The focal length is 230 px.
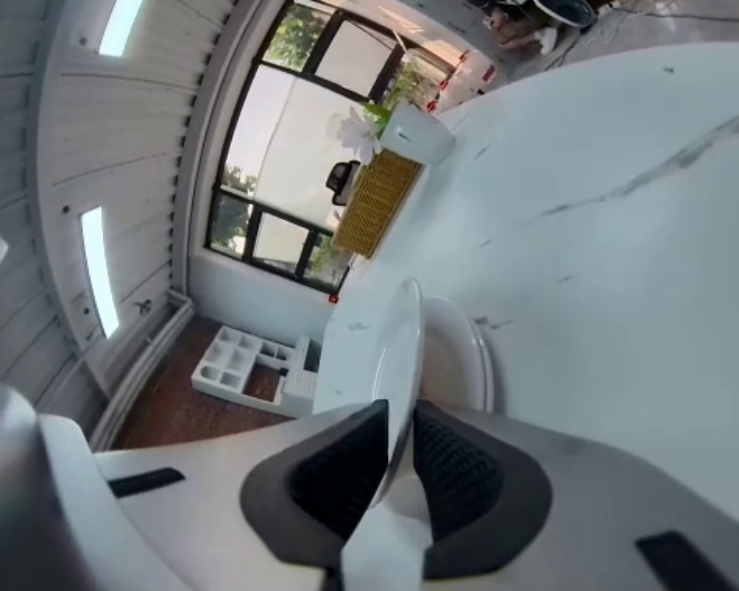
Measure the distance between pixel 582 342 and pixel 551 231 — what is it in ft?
0.218

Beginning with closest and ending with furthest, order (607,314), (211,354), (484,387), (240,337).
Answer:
(607,314) < (484,387) < (211,354) < (240,337)

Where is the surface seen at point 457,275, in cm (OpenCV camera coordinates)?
(7.2, -1.7, 18.4)

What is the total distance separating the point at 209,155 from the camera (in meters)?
2.388

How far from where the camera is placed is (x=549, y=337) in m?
0.091

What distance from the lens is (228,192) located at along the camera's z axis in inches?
114.72

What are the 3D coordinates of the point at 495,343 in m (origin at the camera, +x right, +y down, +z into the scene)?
(0.072, 0.029, 0.123)

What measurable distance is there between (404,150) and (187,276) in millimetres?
4219

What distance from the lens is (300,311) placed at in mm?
3709

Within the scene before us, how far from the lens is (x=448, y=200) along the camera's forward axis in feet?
0.817

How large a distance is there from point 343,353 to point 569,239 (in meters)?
0.421

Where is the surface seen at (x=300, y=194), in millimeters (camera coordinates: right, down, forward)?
(-950, -1346, 2995)

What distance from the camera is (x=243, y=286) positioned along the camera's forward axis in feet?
11.383

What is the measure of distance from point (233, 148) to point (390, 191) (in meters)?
3.330

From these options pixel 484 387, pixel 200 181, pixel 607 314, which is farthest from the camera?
pixel 200 181

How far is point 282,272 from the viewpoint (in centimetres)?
362.5

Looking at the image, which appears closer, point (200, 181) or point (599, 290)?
point (599, 290)

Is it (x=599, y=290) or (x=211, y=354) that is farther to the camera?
(x=211, y=354)

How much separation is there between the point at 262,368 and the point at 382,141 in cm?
384.6

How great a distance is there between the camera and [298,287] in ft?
11.903

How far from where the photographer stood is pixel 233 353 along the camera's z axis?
3239mm

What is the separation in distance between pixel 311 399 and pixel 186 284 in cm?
265.2

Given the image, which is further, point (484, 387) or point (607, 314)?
point (484, 387)
